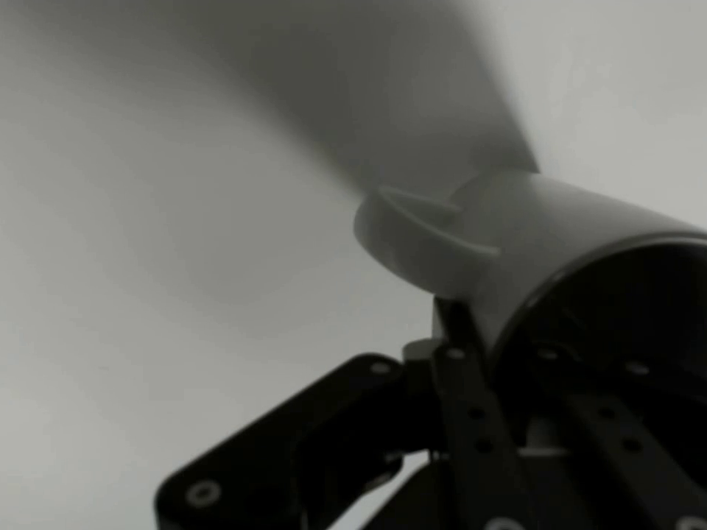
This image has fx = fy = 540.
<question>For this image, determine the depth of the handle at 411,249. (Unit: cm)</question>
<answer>16.0 cm</answer>
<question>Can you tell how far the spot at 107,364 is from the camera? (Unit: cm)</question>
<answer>31.9 cm</answer>
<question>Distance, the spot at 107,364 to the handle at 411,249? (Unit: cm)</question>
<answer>23.4 cm</answer>
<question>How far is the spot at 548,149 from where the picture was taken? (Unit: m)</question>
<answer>0.244 m</answer>
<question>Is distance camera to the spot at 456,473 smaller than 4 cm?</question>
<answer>no</answer>
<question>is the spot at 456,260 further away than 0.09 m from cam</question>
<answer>yes</answer>
